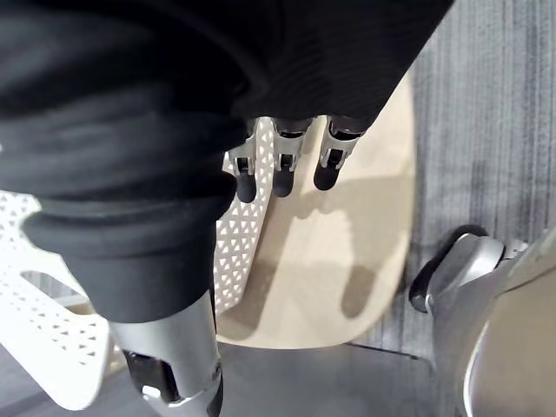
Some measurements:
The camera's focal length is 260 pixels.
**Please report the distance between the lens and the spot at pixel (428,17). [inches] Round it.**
2 in.

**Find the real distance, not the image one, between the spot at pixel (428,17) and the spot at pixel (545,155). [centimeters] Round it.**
64 cm.

